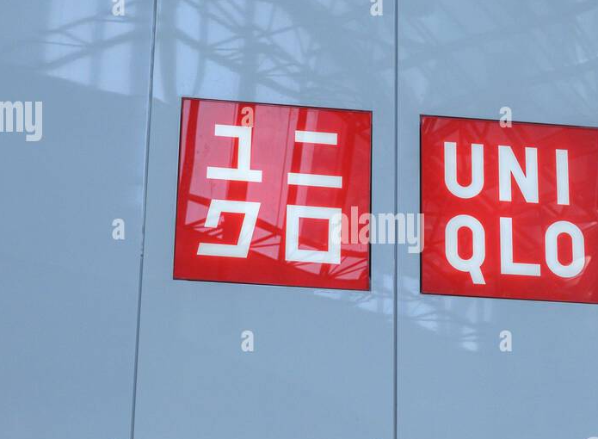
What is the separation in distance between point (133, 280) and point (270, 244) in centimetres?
79

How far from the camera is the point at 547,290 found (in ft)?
24.7

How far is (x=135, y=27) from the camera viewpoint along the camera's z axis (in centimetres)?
777

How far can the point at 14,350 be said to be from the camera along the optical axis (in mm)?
7087

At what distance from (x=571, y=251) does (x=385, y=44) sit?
5.49ft

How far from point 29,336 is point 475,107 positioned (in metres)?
2.92

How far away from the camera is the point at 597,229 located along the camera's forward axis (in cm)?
766

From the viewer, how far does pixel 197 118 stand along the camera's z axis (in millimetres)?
7597

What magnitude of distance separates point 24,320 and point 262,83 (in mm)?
1937

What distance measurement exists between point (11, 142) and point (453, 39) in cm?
269

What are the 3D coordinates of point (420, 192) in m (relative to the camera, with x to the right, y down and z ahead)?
(0.71, -0.16, 7.60)

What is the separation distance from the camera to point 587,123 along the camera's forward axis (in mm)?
7875

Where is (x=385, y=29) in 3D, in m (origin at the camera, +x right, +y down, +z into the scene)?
(0.52, -1.15, 7.94)

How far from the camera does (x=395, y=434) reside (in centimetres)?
717

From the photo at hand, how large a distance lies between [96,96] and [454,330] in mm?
2449

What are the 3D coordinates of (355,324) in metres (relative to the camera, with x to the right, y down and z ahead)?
(0.32, 0.59, 7.35)

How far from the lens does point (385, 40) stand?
26.0 feet

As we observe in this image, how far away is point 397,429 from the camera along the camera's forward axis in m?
7.18
